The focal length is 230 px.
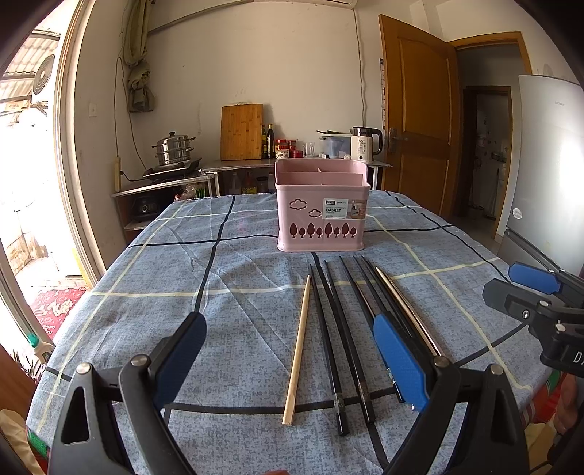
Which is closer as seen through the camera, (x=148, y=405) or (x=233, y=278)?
(x=148, y=405)

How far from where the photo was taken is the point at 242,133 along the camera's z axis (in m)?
1.444

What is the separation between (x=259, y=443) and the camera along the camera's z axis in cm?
11.6

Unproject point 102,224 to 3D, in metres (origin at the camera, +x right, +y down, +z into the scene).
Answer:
(-1.134, -0.163, 1.008)

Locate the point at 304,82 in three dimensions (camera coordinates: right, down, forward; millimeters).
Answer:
(123, -1274, 1349)

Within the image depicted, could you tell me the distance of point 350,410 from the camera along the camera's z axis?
0.139 meters

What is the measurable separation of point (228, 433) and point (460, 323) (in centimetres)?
26.7

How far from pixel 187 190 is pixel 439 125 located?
189.7cm

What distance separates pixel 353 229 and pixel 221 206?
369mm

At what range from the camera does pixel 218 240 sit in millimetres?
399

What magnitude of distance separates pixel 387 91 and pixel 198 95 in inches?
53.48

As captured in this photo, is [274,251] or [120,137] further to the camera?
[120,137]

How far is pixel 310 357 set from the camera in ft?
0.620

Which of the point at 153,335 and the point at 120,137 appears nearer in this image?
the point at 153,335

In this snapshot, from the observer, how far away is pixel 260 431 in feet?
0.411

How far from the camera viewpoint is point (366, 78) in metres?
1.347

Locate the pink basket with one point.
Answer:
[321, 208]

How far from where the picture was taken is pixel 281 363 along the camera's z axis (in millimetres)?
183
